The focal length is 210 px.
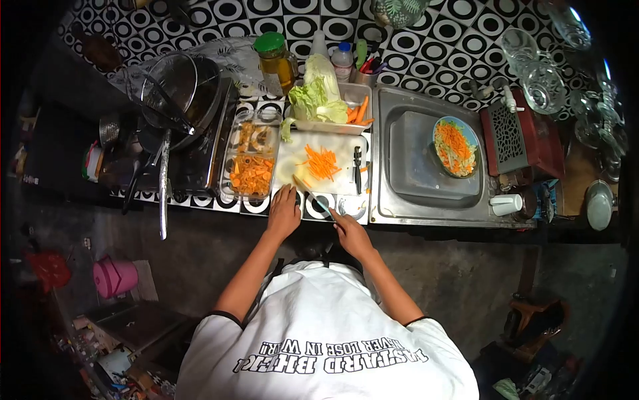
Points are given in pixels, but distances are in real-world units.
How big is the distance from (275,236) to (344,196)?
0.817ft

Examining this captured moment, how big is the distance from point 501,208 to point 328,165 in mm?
718

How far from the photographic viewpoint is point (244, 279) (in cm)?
41.1

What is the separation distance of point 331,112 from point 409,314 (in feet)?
1.846

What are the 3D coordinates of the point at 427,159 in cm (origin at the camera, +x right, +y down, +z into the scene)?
(34.9, -13.4, 59.3)

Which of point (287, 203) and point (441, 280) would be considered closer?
point (287, 203)

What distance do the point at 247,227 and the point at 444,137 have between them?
50.70 inches

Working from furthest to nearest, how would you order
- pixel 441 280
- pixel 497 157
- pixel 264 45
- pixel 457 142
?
pixel 441 280 > pixel 497 157 > pixel 457 142 > pixel 264 45

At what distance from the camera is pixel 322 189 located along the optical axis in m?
0.627

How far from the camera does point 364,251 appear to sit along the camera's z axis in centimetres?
49.2

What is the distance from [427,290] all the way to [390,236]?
52.8 cm

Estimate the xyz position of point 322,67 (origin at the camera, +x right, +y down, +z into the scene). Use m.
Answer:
(0.005, -0.355, 0.464)

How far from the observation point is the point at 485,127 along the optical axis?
0.635 meters

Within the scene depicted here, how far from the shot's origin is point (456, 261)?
1386mm

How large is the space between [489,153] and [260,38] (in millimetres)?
927

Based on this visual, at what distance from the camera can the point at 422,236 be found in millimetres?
1384

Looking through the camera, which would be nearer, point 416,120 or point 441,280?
point 416,120

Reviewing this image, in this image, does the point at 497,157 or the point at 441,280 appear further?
the point at 441,280

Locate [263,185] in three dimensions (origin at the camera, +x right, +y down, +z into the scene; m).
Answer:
(-0.173, -0.047, 0.608)

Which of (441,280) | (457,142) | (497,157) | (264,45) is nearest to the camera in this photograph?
(264,45)

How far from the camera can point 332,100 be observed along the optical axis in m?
0.528

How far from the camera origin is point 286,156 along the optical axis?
2.061 ft

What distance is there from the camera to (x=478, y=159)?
1.695 feet
